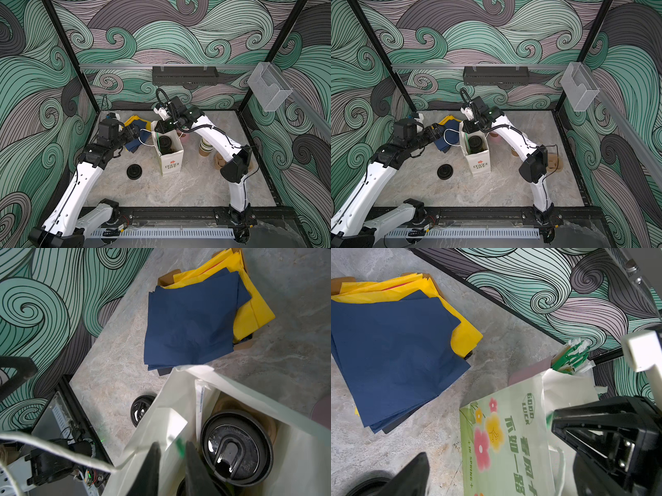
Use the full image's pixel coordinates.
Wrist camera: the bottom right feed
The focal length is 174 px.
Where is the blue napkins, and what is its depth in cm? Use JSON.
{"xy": [392, 356], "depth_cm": 29.0}
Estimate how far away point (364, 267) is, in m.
0.381
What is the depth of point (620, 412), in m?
0.185
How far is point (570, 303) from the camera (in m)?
0.643
